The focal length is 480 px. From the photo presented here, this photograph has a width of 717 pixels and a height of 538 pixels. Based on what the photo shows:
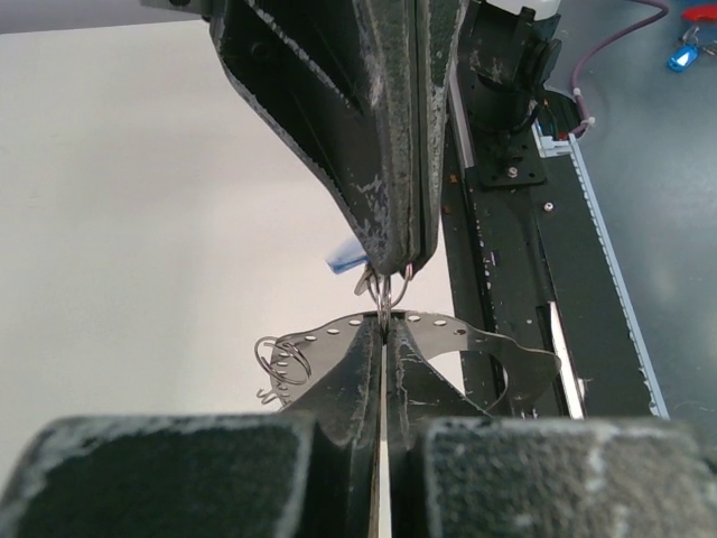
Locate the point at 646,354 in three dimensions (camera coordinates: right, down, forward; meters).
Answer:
(0.251, 0.074, 0.400)

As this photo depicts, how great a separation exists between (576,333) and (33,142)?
65.2 centimetres

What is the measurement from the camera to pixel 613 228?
0.465 metres

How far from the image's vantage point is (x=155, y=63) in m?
0.659

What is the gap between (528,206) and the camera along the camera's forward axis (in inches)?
19.16

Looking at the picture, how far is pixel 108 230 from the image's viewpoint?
530mm

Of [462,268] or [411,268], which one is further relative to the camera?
[462,268]

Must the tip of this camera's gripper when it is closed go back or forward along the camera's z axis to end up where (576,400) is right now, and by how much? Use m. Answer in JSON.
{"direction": "forward", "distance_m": 0.239}

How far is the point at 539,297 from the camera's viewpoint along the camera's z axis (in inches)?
17.19

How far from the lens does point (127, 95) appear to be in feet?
2.075

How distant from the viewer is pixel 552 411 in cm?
38.7

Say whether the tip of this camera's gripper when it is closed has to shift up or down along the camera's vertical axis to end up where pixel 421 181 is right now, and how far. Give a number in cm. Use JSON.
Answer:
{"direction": "up", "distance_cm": 3.9}

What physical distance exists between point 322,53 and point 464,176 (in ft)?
1.393

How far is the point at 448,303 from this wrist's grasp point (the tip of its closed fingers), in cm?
31.1

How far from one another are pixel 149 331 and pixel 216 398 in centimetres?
9.9

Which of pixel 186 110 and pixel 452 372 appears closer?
pixel 452 372

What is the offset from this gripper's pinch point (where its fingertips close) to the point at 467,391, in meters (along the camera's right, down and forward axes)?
(0.086, 0.088, 0.261)

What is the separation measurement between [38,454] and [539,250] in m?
0.472

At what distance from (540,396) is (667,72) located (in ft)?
1.467

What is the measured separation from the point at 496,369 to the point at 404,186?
0.343m

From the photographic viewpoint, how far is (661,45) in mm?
586

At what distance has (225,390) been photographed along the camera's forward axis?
430mm

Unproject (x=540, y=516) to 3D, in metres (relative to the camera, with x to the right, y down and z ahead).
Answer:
(0.011, 0.015, 0.029)

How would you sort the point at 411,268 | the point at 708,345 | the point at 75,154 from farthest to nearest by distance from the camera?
the point at 75,154, the point at 708,345, the point at 411,268

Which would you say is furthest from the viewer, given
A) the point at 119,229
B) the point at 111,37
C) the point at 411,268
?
the point at 111,37

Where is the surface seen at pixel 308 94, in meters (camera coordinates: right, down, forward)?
(-0.013, -0.047, 0.130)

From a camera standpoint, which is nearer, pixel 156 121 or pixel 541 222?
pixel 541 222
